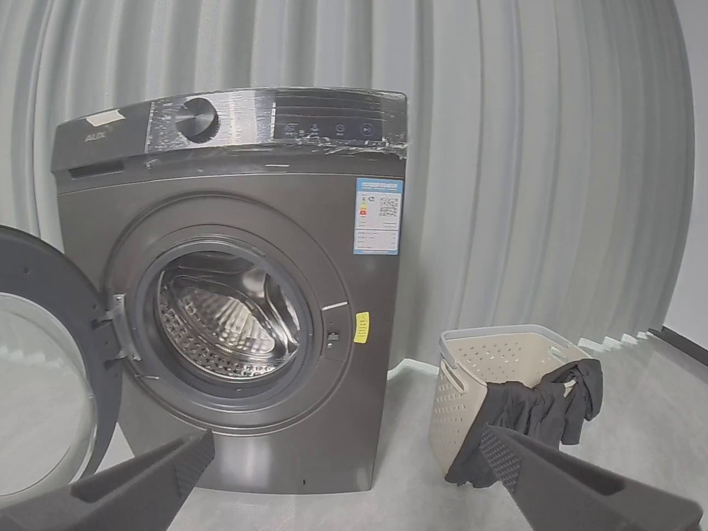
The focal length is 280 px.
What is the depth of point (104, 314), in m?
0.393
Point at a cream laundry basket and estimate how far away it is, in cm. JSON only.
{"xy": [479, 358], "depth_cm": 77.6}
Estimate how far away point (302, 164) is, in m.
0.373
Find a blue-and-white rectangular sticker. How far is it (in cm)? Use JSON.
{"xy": [376, 224], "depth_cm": 40.9}
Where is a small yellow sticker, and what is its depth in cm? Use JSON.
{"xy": [361, 317], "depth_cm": 45.4}
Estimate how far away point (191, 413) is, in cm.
51.0
